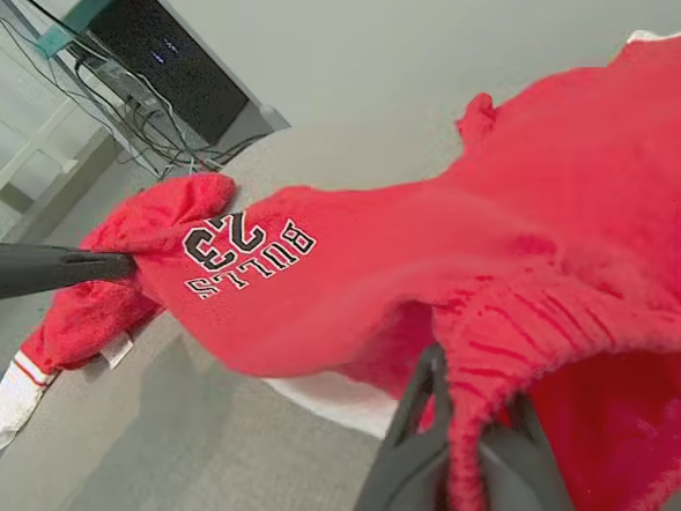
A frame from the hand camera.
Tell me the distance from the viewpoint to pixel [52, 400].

501 mm

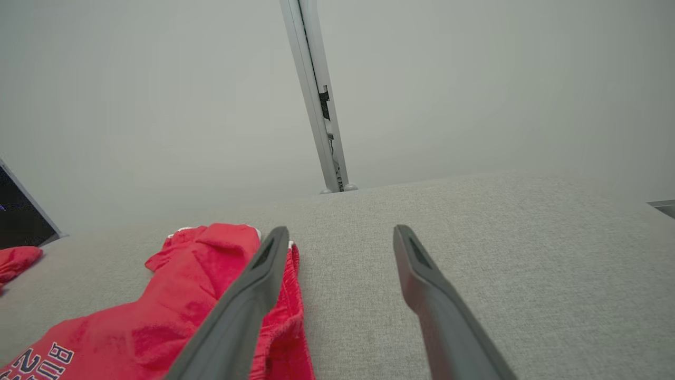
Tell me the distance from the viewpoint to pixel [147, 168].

723 mm

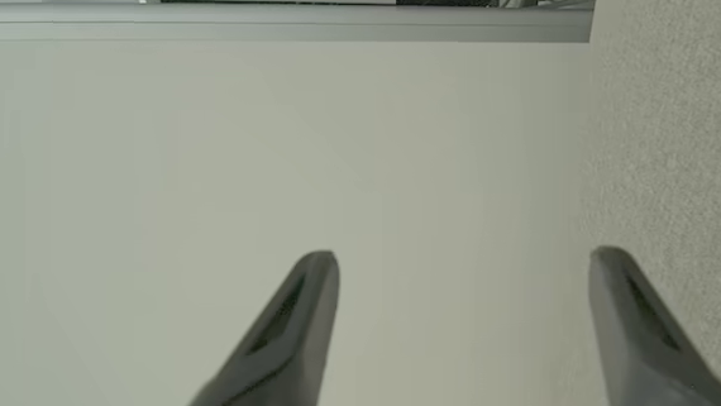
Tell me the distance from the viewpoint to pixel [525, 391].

917 mm

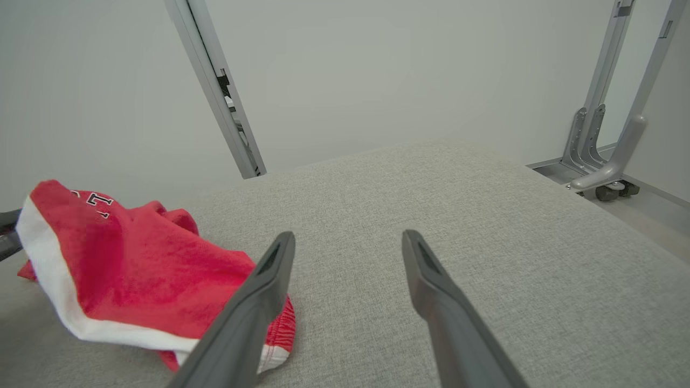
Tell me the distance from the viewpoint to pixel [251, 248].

258 mm

